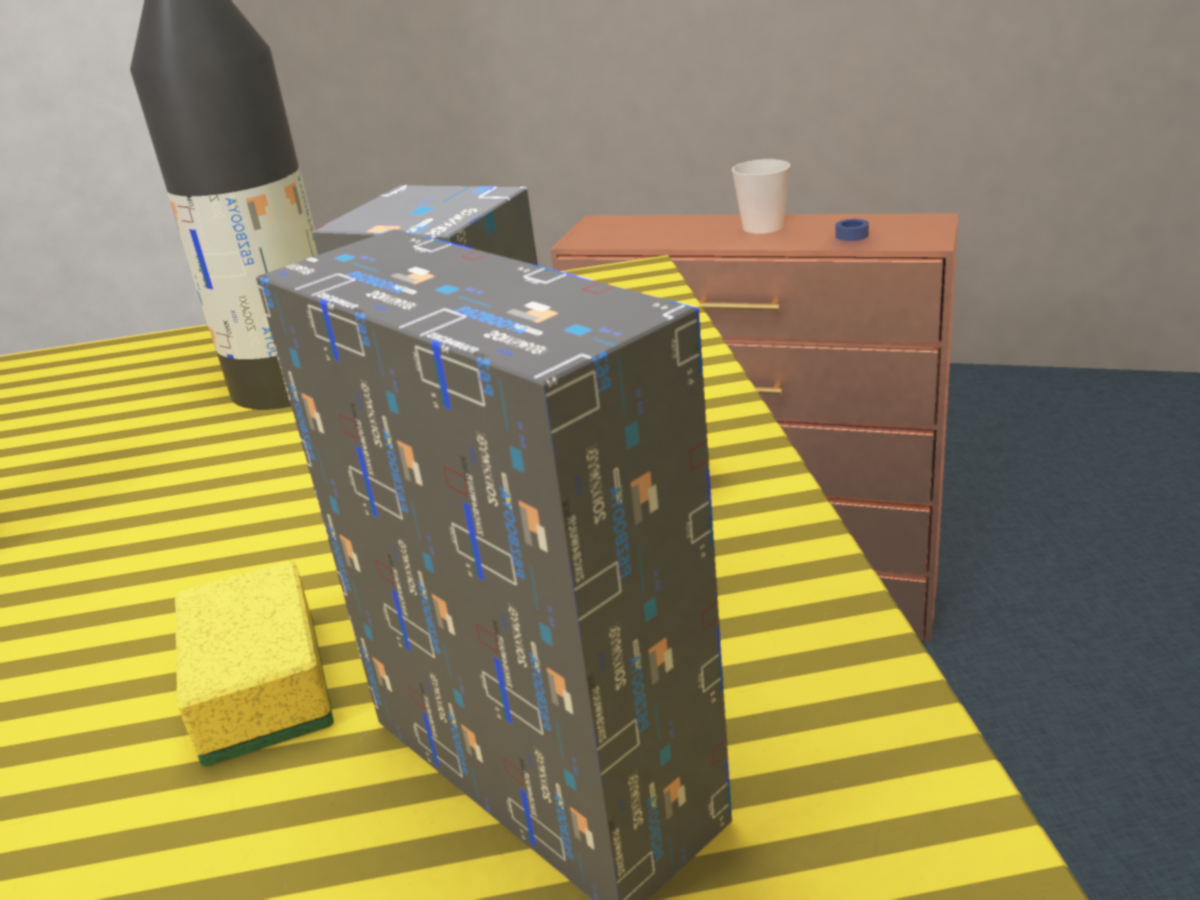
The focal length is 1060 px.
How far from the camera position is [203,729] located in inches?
17.26

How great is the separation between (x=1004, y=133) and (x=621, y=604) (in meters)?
2.54

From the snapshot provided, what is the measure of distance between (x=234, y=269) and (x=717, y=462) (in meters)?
0.35

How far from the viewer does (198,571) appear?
58.1cm

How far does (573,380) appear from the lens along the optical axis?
0.27 metres

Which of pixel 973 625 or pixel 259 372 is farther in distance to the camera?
pixel 973 625

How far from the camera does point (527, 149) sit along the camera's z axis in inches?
115.15

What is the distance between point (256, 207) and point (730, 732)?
468 mm

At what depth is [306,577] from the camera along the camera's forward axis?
1.853 ft

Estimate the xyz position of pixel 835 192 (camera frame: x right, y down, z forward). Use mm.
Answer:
(603, -659, 2714)

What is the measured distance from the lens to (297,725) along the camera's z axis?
455 millimetres

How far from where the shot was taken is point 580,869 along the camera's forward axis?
36.6 centimetres

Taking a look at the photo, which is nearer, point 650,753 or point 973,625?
point 650,753

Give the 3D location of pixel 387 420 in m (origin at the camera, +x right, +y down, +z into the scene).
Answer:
(-0.067, -0.009, 0.333)

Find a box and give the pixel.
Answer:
(522, 538)

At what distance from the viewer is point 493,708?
364mm

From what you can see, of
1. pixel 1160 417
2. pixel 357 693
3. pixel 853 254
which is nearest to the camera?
pixel 357 693

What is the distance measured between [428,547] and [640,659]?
80 millimetres
